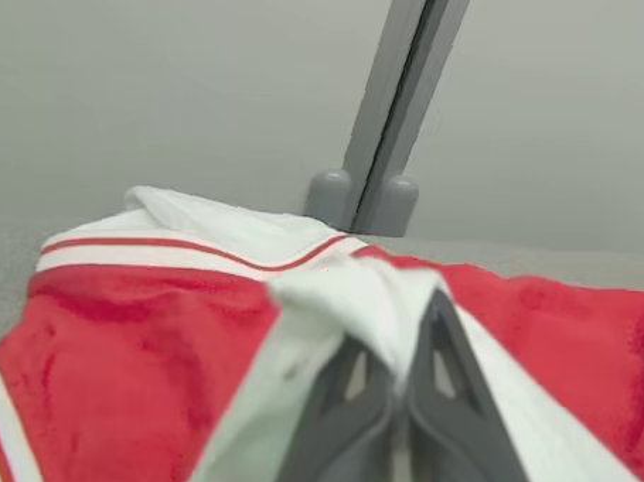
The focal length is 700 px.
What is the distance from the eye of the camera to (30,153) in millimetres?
611

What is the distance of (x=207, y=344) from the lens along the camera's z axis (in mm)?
265

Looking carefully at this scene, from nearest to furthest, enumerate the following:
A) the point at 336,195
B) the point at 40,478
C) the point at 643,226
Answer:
1. the point at 40,478
2. the point at 336,195
3. the point at 643,226

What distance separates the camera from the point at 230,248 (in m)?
0.322

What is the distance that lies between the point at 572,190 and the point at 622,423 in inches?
18.95

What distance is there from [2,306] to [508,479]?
265 mm

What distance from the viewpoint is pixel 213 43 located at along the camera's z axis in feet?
1.892

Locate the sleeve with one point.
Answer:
(363, 301)

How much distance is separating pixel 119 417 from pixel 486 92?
19.80 inches

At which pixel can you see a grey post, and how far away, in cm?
(419,0), 58.6 cm

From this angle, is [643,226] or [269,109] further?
[643,226]

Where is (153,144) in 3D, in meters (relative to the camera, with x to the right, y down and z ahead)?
(-0.142, -0.082, 0.624)

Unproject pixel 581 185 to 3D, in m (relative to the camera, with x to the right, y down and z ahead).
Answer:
(0.280, -0.060, 0.729)

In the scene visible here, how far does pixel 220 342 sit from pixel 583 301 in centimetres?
19.1

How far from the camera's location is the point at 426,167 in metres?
0.692

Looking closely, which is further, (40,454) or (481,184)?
(481,184)

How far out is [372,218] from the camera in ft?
2.356

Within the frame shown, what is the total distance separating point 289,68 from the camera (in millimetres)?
600

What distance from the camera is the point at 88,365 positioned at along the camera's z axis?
0.260m
